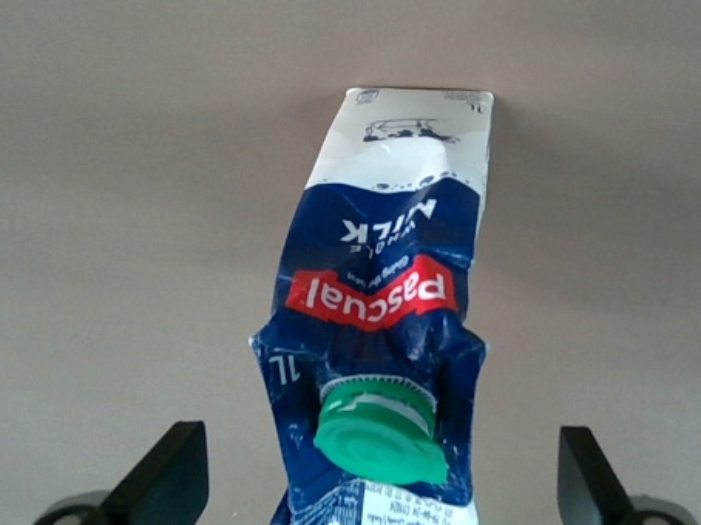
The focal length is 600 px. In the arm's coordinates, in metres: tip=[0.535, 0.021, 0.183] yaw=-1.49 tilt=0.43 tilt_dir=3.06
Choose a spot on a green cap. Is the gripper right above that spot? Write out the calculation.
Green cap: at (374, 433)
Going straight down, the gripper lands at: (389, 440)
Offset right in the image: about -0.002 m
Offset up in the image: about 0.018 m
Image right, in the arm's axes = (cos(yaw), sin(yaw)) = (cos(-1.49), sin(-1.49)) = (0.081, -0.997)
Image up, in the arm's axes = (-sin(yaw), cos(yaw)) = (0.997, 0.081)
Move = offset right * image right + offset up * image up = -0.002 * (0.081, -0.997) + 0.018 * (0.997, 0.081) = (0.018, 0.003) m
Target = tip + move = (0.535, 0.021) + (0.018, 0.003) = (0.553, 0.024) m
Length of the move = sqrt(0.018^2 + 0.003^2) = 0.018 m
Lined up (within 0.02 m)? 0.018 < 0.02, so yes
